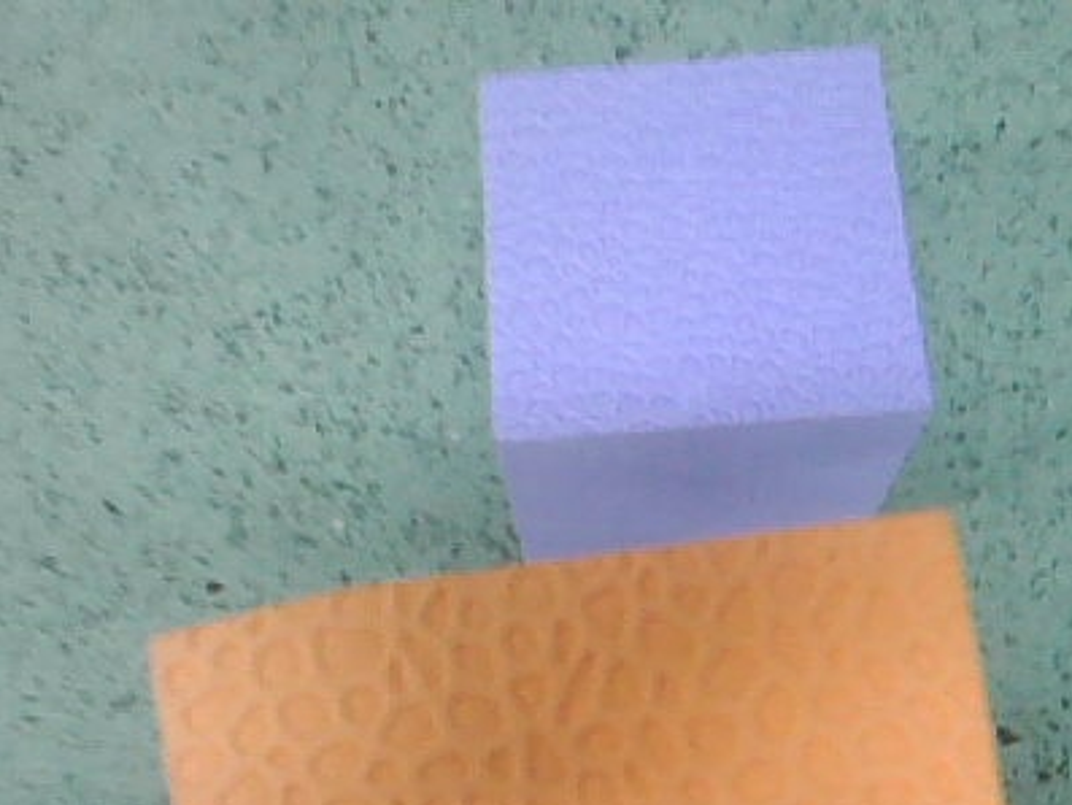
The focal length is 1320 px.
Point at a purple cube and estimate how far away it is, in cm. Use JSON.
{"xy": [714, 371], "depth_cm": 18.0}
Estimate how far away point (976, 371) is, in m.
0.245
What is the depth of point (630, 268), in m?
0.186
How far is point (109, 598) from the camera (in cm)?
23.5
